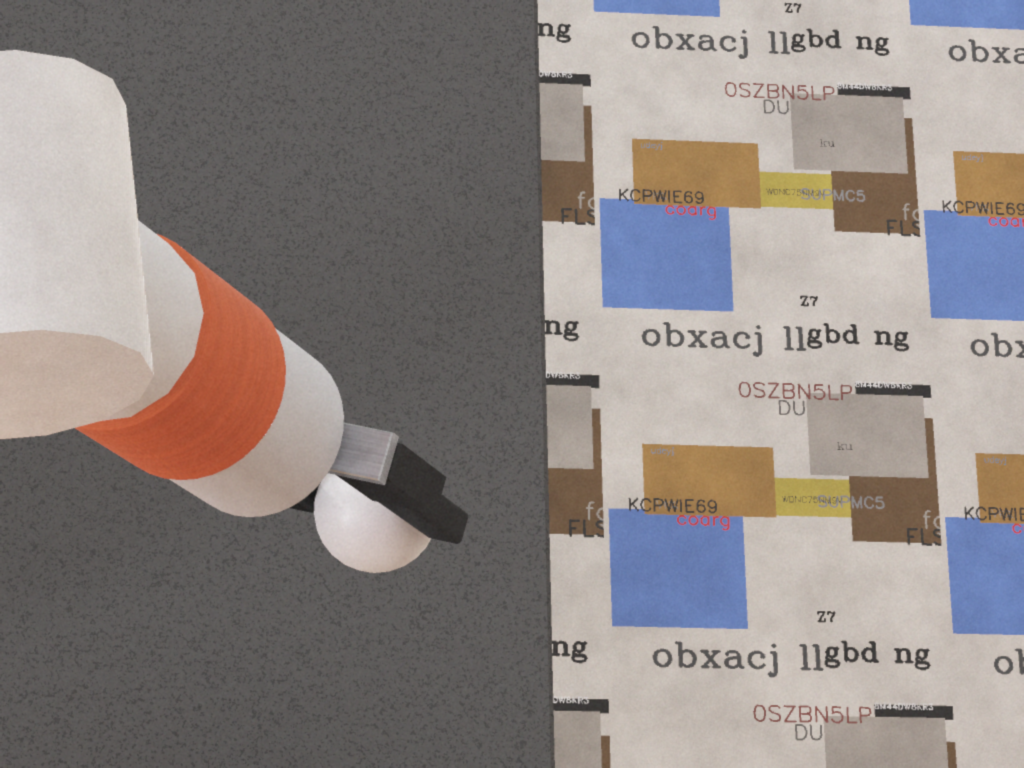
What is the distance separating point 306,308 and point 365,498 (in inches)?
9.70

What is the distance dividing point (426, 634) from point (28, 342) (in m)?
0.48

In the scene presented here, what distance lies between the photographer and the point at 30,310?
0.89 m

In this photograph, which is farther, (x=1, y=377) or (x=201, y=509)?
(x=201, y=509)

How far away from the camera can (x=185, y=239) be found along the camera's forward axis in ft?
4.62

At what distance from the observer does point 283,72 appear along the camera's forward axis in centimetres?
144.3

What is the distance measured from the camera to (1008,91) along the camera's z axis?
228.7cm

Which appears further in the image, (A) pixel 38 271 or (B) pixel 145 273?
(B) pixel 145 273

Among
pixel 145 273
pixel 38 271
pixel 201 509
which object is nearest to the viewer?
pixel 38 271

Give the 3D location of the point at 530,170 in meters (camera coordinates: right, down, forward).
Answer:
(0.008, -0.089, 1.439)

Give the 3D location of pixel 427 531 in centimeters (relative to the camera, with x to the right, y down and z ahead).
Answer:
(-2.9, 5.0, 116.5)

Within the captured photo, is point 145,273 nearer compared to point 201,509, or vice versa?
point 145,273

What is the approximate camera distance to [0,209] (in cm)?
89.9

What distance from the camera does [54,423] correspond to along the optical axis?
37.33 inches

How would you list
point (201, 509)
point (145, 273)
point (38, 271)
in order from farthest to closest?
point (201, 509)
point (145, 273)
point (38, 271)

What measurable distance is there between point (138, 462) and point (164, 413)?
0.04 metres

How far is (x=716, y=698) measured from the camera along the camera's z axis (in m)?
2.10

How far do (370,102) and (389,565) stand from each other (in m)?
0.32

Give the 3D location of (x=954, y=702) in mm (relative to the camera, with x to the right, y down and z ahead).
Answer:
(272, 196, 2116)

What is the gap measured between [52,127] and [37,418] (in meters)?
0.08

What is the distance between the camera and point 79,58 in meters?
1.43

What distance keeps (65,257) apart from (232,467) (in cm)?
15.8

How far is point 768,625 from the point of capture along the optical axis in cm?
212.1
